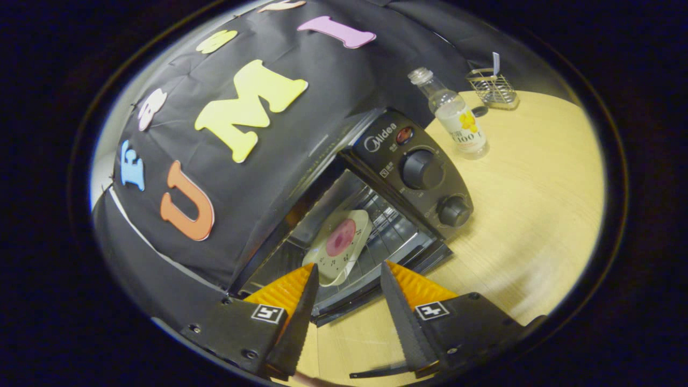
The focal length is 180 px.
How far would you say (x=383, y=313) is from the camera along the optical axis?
196 millimetres

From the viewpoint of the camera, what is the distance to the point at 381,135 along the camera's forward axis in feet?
0.38

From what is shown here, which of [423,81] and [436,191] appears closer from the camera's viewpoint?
[436,191]

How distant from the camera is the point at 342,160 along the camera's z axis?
126mm

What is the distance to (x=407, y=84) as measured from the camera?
464 mm

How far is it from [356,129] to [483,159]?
0.27m

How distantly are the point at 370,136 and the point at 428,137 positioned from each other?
5.2 cm

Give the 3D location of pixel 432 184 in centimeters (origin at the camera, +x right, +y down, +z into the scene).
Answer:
(7.0, -1.2, 12.5)

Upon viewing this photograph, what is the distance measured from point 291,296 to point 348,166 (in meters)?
0.11

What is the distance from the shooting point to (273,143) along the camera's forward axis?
468 mm

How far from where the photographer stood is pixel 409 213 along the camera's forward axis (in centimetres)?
15.6

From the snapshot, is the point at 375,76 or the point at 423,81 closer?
the point at 423,81

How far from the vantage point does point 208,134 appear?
1.317 ft

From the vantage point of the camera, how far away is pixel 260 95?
403mm

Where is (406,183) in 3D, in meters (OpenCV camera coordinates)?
(0.051, -0.013, 0.137)

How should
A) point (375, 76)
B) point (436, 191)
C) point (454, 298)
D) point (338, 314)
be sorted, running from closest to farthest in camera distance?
point (454, 298) → point (436, 191) → point (338, 314) → point (375, 76)

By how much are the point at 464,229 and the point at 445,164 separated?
0.13m

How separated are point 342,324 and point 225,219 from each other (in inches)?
21.25

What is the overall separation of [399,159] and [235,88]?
0.60m

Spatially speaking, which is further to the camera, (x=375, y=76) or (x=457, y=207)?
(x=375, y=76)

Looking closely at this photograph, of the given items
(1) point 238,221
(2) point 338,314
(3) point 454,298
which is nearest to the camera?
(3) point 454,298

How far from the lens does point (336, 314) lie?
22.1cm

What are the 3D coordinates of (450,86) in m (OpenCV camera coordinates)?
(0.446, -0.532, 0.476)
